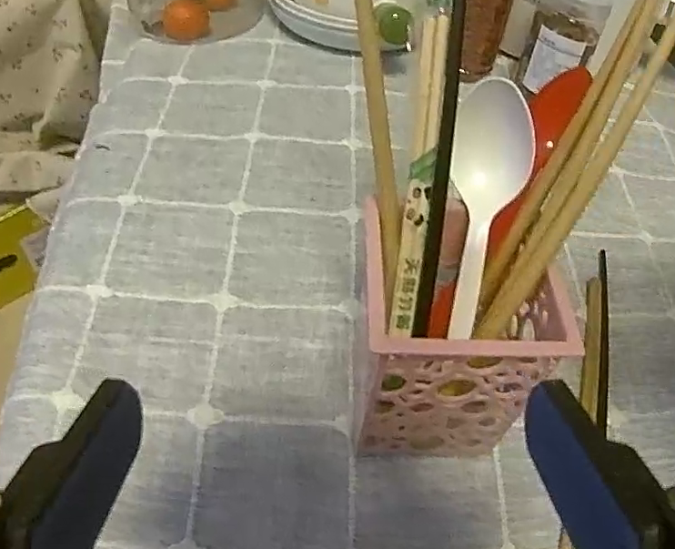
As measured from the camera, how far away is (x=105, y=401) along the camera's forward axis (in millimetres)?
98

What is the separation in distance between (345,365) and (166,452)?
0.10m

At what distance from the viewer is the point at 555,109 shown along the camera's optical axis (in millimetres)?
206

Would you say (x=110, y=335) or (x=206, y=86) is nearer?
(x=110, y=335)

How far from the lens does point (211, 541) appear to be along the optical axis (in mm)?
221

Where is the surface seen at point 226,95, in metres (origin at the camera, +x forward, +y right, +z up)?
(0.417, -0.087, 0.140)

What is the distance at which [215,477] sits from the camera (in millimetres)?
240

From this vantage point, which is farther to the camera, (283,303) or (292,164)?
(292,164)

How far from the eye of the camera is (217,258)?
0.32m

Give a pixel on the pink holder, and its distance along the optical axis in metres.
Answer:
(468, 386), 0.200 metres

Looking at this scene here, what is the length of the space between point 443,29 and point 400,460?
190 millimetres

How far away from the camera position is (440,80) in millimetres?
203

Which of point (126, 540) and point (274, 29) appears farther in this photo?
point (274, 29)

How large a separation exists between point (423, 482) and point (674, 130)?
42.0 cm

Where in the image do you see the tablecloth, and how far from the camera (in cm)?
(264, 213), 34.3 cm

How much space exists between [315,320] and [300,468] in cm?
8.3

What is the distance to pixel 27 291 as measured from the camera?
64.2cm

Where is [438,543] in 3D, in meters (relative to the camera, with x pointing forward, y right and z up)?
(0.229, 0.045, -0.121)

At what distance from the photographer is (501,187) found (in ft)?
0.71
